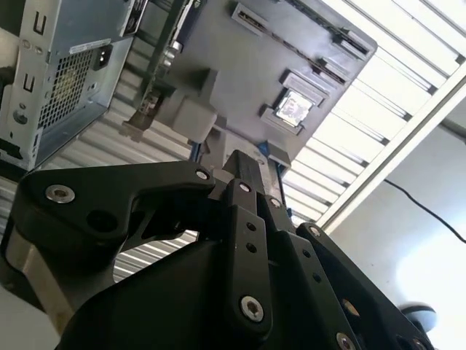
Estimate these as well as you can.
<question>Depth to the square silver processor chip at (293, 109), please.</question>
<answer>Somewhere near 33.9 centimetres.</answer>
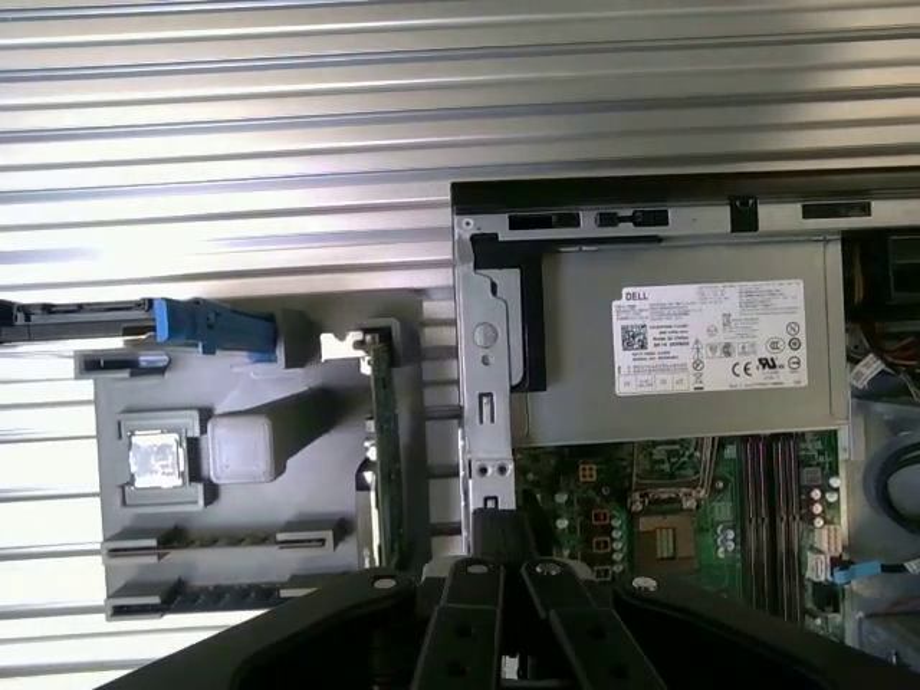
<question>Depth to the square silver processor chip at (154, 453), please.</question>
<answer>Somewhere near 35.8 centimetres.</answer>
